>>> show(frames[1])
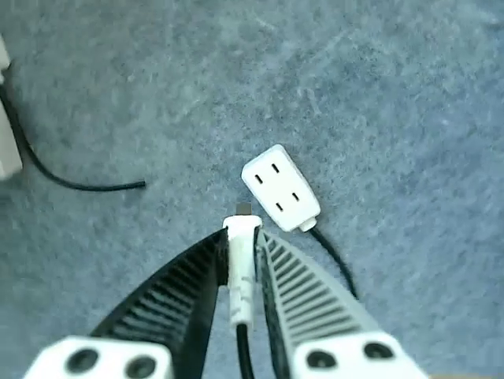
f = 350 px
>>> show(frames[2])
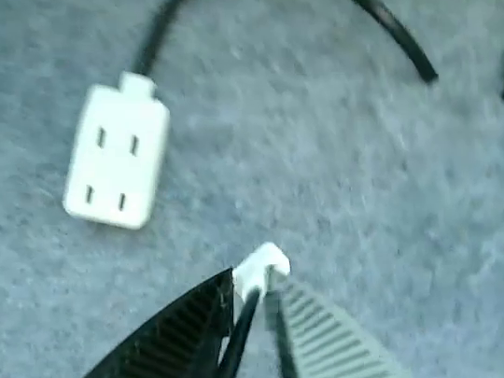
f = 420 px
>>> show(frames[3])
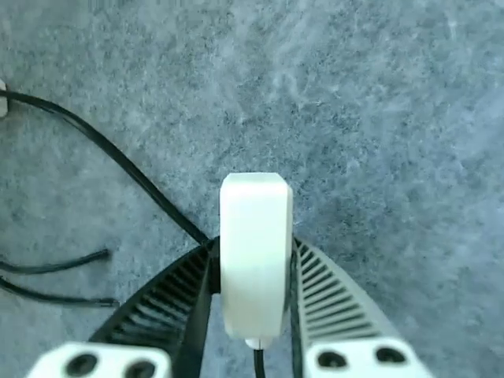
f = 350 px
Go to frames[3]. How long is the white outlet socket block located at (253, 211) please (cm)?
Measured end to end, the white outlet socket block located at (253, 211) is approximately 5.7 centimeters.

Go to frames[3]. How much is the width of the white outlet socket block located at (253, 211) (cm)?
The white outlet socket block located at (253, 211) measures 2.0 centimeters across.

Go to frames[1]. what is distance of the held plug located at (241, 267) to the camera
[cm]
The estimated depth of the held plug located at (241, 267) from the camera is 13.3 centimeters.

